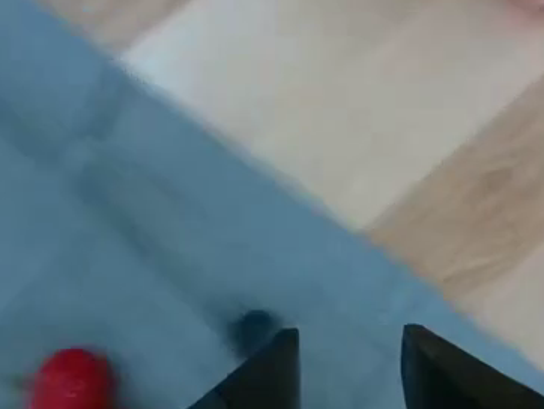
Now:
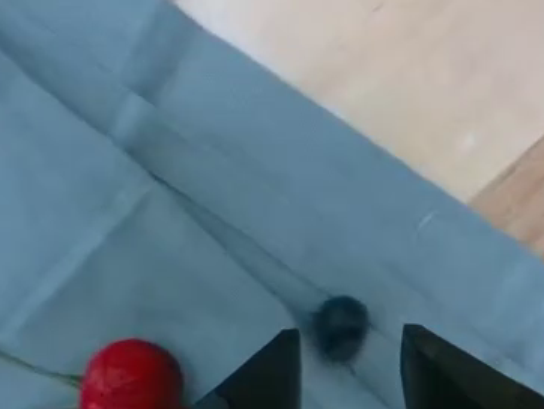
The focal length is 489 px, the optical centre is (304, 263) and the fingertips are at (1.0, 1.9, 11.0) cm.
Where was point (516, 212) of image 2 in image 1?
[399, 240]
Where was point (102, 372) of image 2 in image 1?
[49, 375]
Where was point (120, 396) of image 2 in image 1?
[65, 397]
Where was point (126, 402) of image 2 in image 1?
[71, 402]
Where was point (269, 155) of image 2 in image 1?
[197, 192]
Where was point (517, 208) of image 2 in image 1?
[400, 236]
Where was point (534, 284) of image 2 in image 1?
[414, 296]
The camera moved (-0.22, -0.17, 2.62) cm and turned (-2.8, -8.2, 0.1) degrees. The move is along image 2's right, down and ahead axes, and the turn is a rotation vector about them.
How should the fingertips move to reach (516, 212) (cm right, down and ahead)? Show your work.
Same point in image 1: (399, 240)
Lens distortion: small
Without the rotation = (399, 240) rotated by (2.8, 8.2, -0.1) degrees = (475, 214)
Shift in x = 475 - 516 = -41 px
Pixels from centre = 475 - 304 = 171 px
Depth = (focal length · move right - pixels from centre · move ahead) / shift = (489 · (-0.22) - 171 · 2.62) / (-41) = (-107.58 - 448.02) / (-41) = -555.6 / (-41) = 13.6 cm
Right of the camera = (x - centre x) · depth / focal length = (516 - 304) · 13.6 / 489 = 5.9 cm
Down from the camera = (y - centre y) · depth / focal length = (212 - 263) · 13.6 / 489 = -1.4 cm
Offset = (right, down, depth) - fingertips = (5.9, -1.4, 13.6) - (1.0, 1.9, 11.0) = (4.9, -3.3, 2.6) cm
Between the fingers? no
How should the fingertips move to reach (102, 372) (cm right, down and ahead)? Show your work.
Same point in image 1: (49, 375)
Lens distortion: small
Without the rotation = (49, 375) rotated by (2.8, 8.2, -0.1) degrees = (134, 345)
Shift in x = 134 - 102 = 32 px
Pixels from centre = 134 - 304 = -170 px
Depth = (focal length · move right - pixels from centre · move ahead) / shift = (489 · (-0.22) - (-170) · 2.62) / 32 = (-107.58 - (-445.4)) / 32 = 337.82 / 32 = 10.6 cm
Right of the camera = (x - centre x) · depth / focal length = (102 - 304) · 10.6 / 489 = -4.4 cm
Down from the camera = (y - centre y) · depth / focal length = (372 - 263) · 10.6 / 489 = 2.4 cm
Offset = (right, down, depth) - fingertips = (-4.4, 2.4, 10.6) - (1.0, 1.9, 11.0) = (-5.4, 0.5, -0.4) cm
Between the fingers? no
